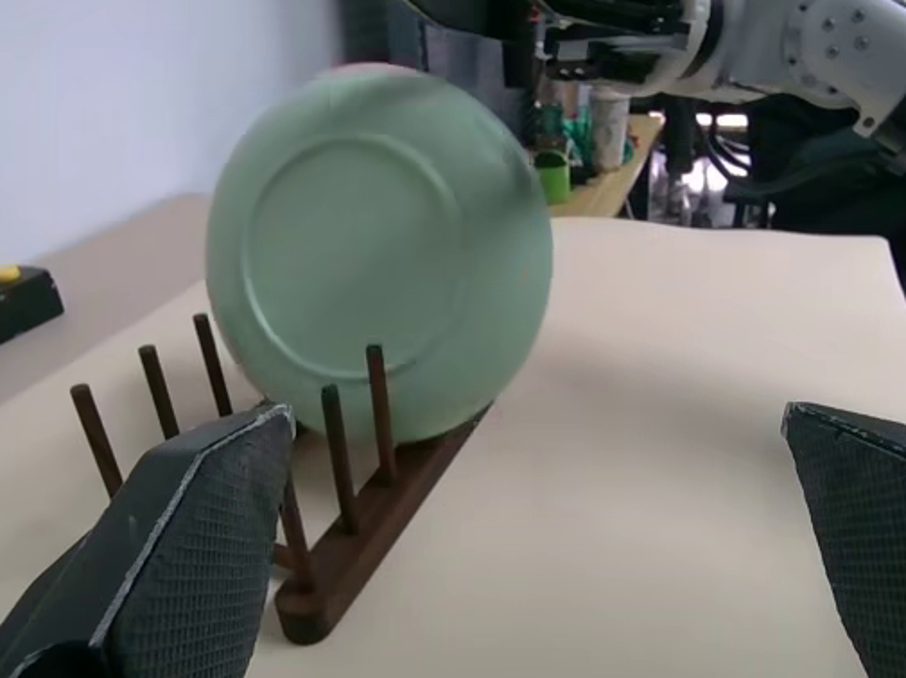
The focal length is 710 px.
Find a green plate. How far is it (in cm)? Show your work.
Position in the image: (379, 216)
Endpoints: (366, 434), (394, 69)
Apparent size = √((394 − 366)² + (434 − 69)²) = 366 px
Real size ≈ 17.1 cm
Depth = focal length × real size ÷ apparent size = 710 × 17.1 ÷ 366 = 33.2 cm
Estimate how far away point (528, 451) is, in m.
0.37
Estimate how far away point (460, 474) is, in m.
0.35
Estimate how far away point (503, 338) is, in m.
0.34
